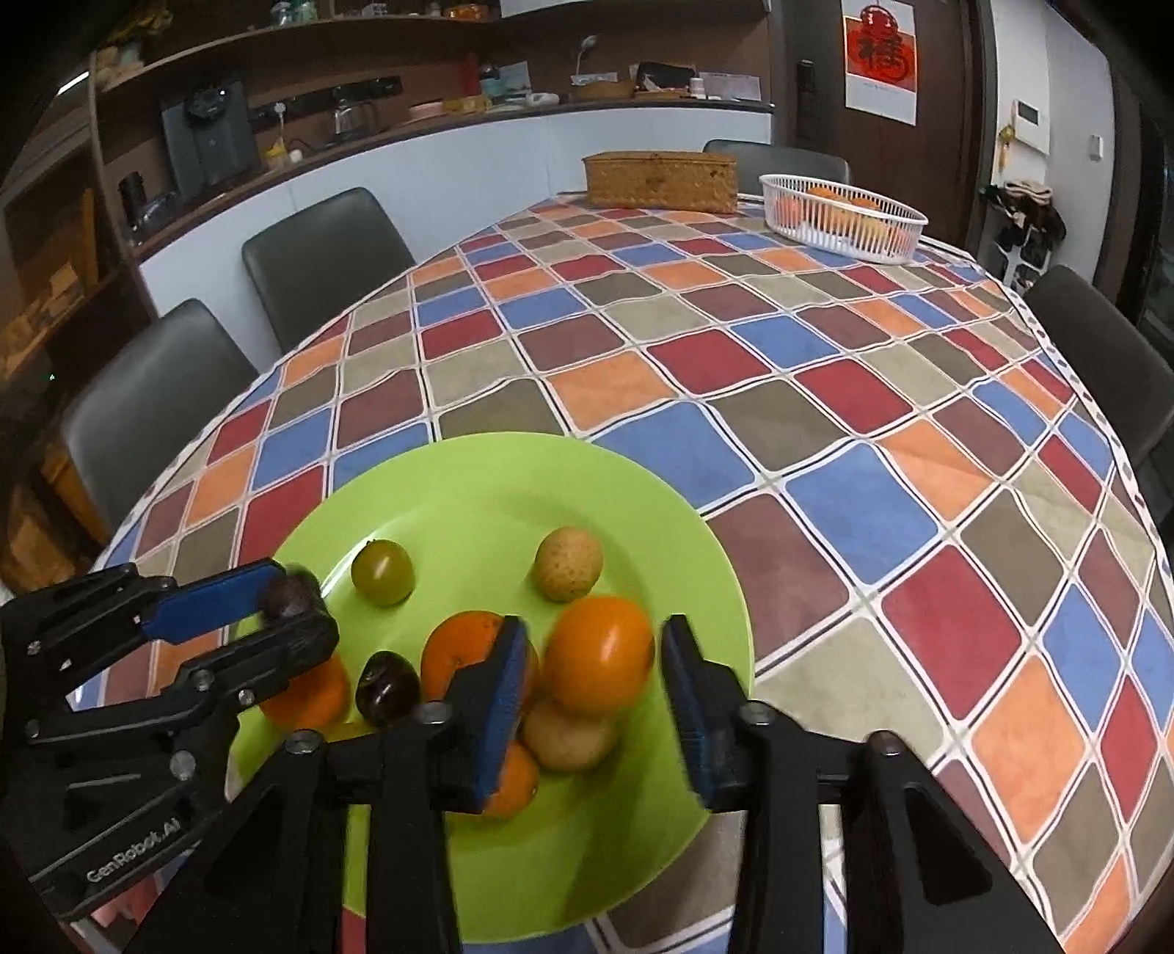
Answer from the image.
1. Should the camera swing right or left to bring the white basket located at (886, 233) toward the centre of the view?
Right
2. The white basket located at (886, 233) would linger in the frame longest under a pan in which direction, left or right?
Right
